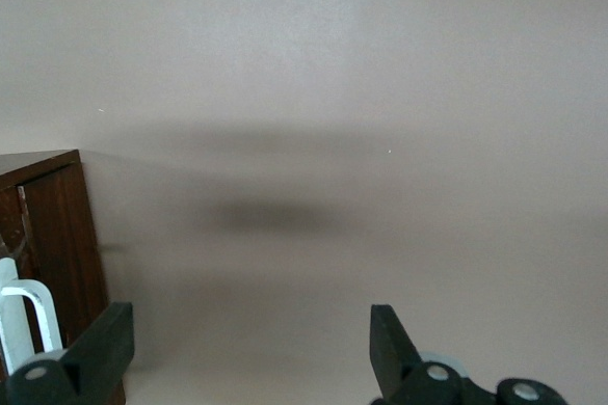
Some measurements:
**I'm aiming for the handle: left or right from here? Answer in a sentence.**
Horizontally, the handle is offset from the gripper to the left.

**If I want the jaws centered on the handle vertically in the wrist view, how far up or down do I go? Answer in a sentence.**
In the wrist view, the vertical jog that puts the tool tip in line with the handle is 110 millimetres down.

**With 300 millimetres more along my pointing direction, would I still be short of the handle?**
No

